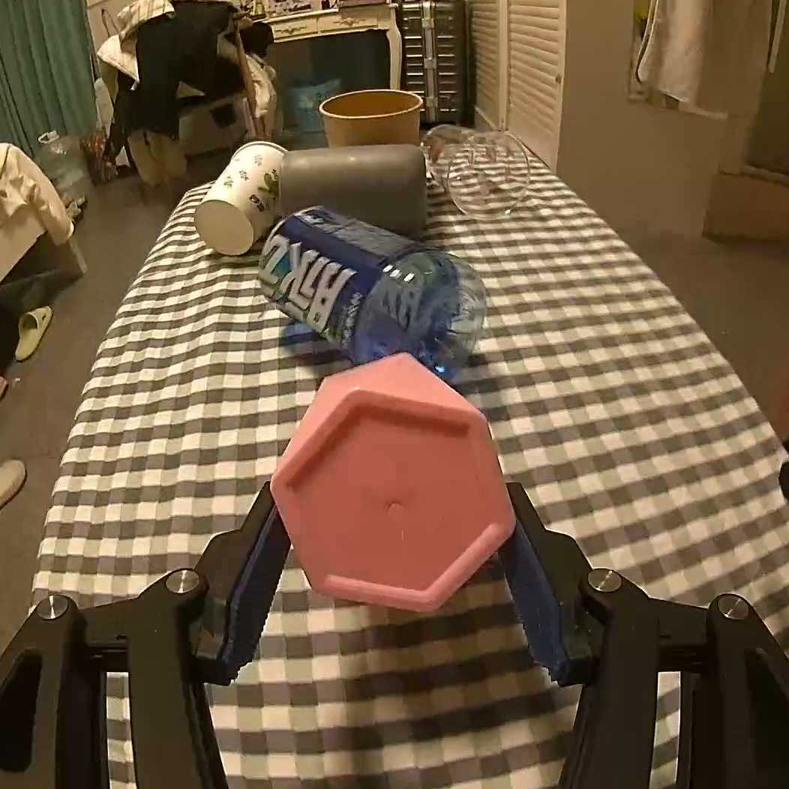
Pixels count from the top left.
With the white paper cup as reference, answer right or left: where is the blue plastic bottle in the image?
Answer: right
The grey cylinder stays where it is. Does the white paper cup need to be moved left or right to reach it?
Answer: right
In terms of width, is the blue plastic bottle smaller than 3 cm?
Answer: no
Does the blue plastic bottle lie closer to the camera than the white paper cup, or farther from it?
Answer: closer
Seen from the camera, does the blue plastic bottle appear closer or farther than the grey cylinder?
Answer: closer
